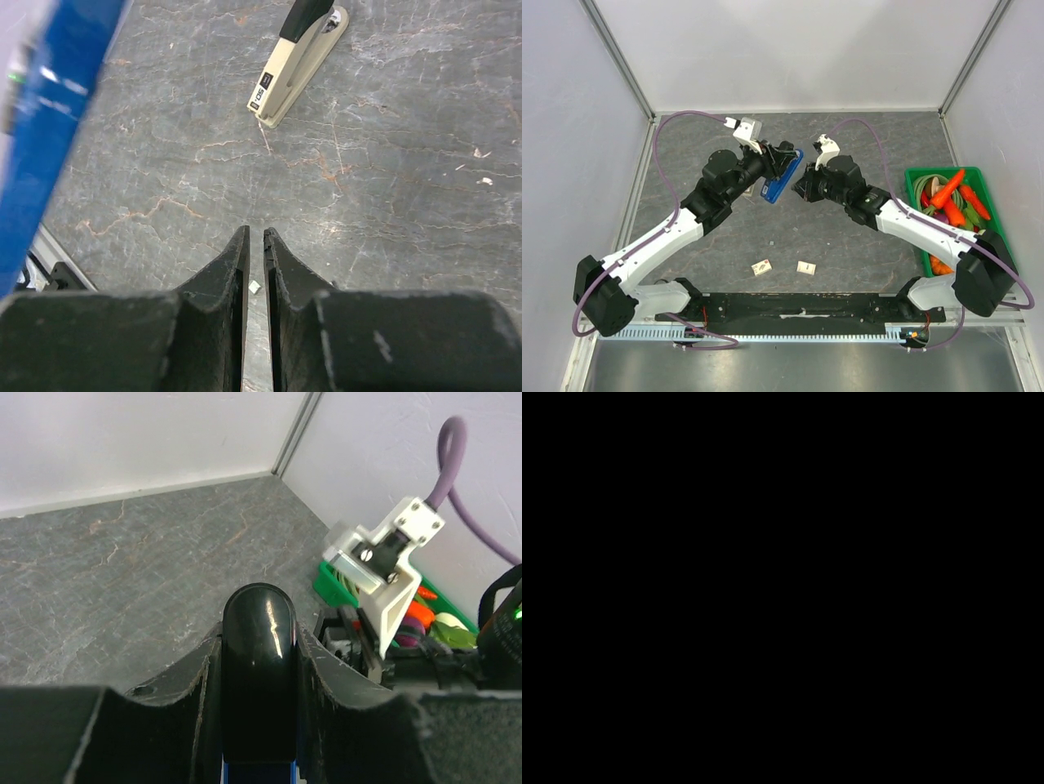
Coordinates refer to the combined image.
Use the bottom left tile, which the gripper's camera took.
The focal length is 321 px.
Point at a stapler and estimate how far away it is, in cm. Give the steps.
Pixel: (257, 686)
Edges: (258, 583), (258, 763)
Span in the image = 763 - 583 = 180 px
Real span ≈ 6.4 cm
Depth = focal length · real span / span in the image = 321 · 6.4 / 180 = 11.4 cm
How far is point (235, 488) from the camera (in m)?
0.755
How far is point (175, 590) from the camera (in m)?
0.521
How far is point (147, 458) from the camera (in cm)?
60.6
